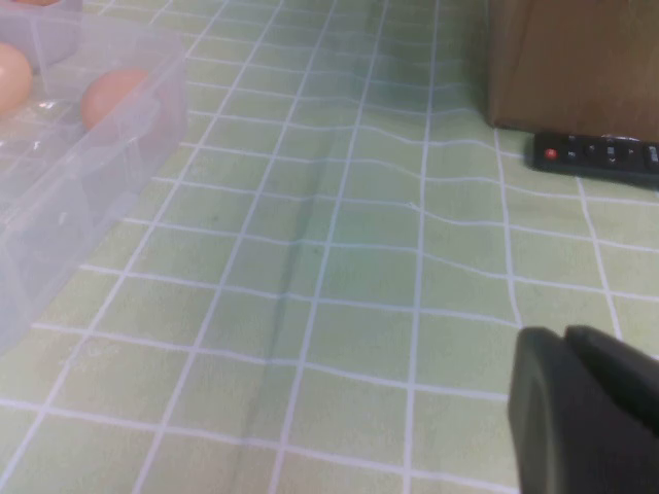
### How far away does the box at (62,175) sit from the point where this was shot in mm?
261

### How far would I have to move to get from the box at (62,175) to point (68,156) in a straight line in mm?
9

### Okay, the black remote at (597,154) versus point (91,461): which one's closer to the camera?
point (91,461)

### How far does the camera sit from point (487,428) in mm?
247

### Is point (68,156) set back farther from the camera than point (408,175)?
No

